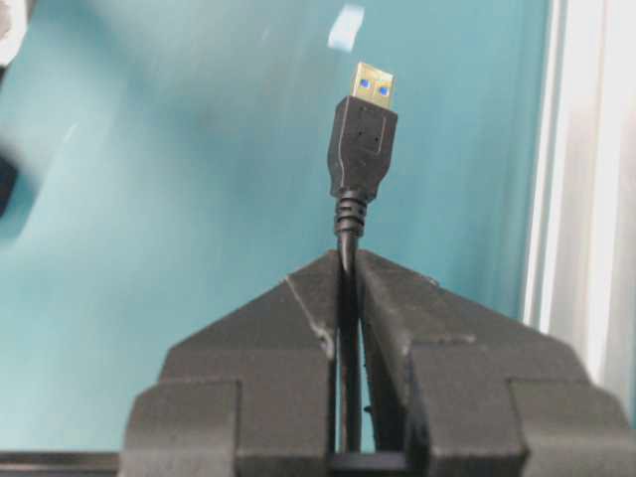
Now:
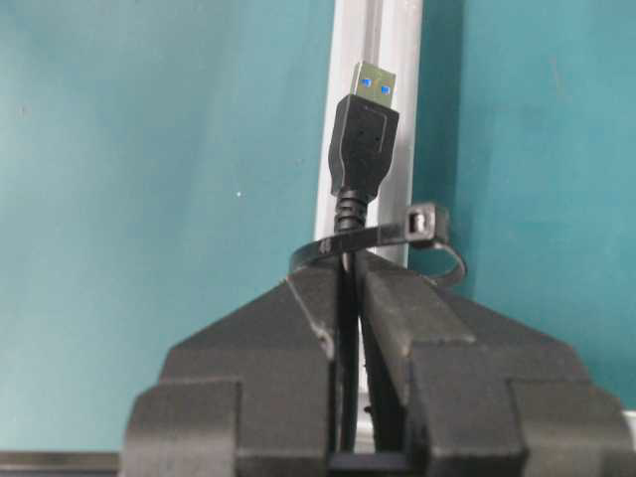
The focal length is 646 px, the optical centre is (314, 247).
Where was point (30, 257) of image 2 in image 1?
hidden
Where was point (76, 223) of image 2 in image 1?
hidden
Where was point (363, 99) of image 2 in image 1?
moved
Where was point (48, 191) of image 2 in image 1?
hidden
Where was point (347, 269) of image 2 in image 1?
moved
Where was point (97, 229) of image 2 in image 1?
hidden
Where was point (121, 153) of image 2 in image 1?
hidden
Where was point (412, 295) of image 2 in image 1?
on the gripper
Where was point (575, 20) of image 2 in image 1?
out of view
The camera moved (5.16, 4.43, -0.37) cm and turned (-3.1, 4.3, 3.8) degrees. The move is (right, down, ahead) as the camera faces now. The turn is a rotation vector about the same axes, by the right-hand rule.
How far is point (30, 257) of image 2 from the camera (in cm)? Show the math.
In image 1: hidden, so can't triangulate
Depth by eye: about 22.3 cm
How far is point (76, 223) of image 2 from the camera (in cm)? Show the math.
In image 1: hidden, so can't triangulate
Depth by eye: about 22.7 cm
